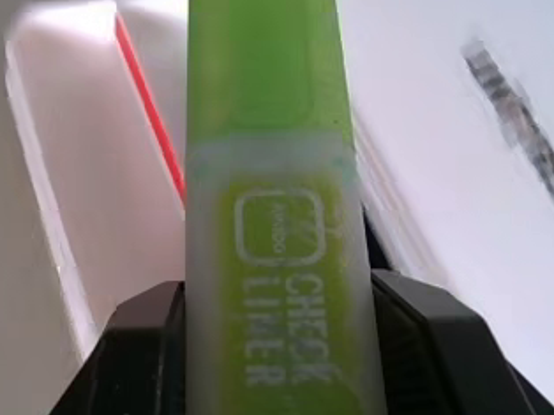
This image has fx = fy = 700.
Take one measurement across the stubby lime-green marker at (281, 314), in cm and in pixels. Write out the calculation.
Real size ~ 2.2 cm
Opposite edges: (187, 314), (373, 314)
Size in pixels = 373 - 187 = 186 px
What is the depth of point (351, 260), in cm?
8.6
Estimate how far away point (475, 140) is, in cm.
17.9
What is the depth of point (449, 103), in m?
0.186
